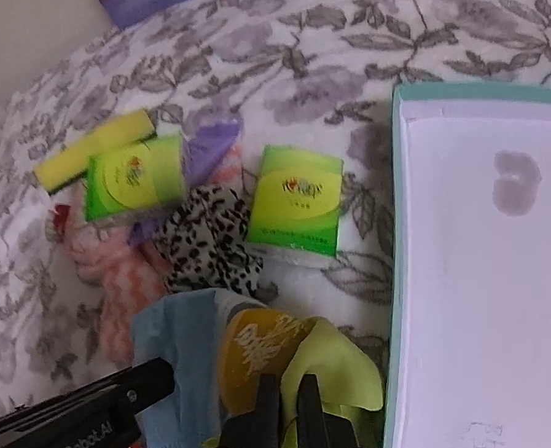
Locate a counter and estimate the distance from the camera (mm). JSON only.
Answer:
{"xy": [276, 35], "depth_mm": 310}

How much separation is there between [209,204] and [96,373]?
147 mm

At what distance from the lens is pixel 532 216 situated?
17.2cm

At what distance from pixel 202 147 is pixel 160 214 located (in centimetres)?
5.9

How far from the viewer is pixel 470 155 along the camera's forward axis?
200 millimetres

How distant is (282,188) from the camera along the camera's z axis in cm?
20.1

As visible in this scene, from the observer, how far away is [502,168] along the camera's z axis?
19.0cm

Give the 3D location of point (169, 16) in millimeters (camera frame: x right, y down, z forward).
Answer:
(-137, -276, 429)

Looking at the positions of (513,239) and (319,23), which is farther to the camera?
(319,23)

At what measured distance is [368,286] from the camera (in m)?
0.19

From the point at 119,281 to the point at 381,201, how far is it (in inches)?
6.50

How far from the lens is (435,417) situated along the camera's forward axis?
0.15 metres

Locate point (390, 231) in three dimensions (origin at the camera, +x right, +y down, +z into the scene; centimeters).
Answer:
(6.4, 0.3, 20.2)

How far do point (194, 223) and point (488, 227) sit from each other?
0.512 ft

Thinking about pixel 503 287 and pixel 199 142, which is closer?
pixel 503 287

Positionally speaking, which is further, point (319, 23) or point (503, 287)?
point (319, 23)

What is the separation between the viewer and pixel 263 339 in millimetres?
140

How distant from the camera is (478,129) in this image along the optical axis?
0.673 feet
